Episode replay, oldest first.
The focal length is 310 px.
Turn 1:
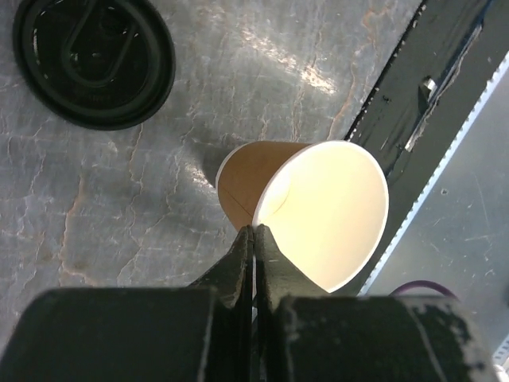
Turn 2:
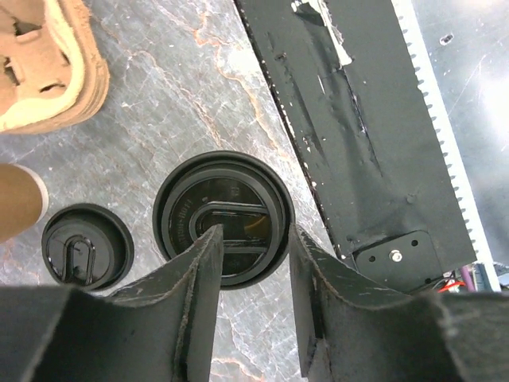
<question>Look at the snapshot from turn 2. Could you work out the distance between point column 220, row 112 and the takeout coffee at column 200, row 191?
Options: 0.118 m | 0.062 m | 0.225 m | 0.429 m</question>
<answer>0.118 m</answer>
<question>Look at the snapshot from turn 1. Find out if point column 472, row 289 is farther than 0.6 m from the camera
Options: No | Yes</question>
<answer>No</answer>
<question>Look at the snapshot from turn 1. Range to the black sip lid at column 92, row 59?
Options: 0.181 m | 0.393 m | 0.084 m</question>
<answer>0.181 m</answer>
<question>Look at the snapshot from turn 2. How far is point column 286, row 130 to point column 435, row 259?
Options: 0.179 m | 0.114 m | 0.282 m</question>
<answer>0.179 m</answer>
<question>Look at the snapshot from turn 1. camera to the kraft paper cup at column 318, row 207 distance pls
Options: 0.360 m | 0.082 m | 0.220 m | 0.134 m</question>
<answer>0.220 m</answer>
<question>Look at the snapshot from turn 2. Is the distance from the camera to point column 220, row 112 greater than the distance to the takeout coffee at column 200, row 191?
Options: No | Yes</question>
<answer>Yes</answer>
